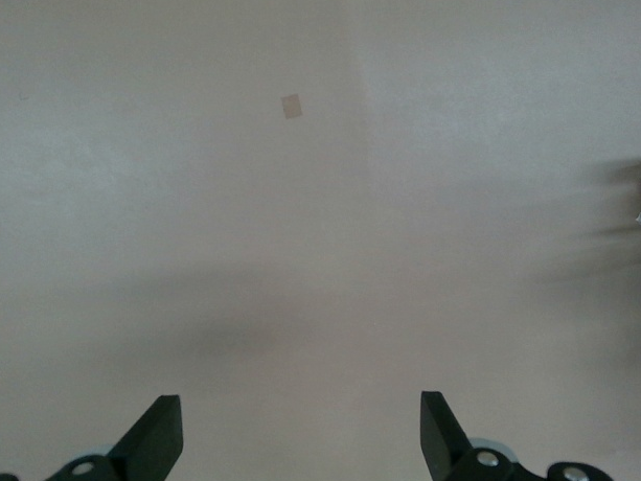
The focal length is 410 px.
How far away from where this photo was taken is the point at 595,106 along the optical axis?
543 mm

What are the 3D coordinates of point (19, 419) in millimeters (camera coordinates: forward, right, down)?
(642, -477, 284)

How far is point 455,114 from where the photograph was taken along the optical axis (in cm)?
55.2

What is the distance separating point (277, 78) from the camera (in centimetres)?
55.5

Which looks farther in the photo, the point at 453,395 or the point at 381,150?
the point at 453,395

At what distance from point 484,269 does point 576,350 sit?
0.192 meters

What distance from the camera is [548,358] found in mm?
596

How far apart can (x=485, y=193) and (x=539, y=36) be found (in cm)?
21.7

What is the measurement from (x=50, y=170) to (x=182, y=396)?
385mm

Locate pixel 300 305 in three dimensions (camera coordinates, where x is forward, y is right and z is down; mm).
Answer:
(599, -29, 97)

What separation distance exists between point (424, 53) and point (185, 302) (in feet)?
1.597

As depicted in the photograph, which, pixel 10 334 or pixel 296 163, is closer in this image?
pixel 296 163

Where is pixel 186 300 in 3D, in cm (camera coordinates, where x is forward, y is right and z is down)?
(60.4, -19.9, 8.9)

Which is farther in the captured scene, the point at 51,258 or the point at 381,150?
the point at 51,258

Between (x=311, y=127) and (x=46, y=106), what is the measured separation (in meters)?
0.371

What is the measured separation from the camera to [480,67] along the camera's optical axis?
54.3cm

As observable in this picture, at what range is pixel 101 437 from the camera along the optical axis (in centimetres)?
64.1

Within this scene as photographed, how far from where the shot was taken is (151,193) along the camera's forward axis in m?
0.583

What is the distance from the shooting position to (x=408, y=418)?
0.618 m

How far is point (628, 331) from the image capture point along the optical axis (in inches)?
23.05

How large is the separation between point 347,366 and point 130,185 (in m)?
0.414
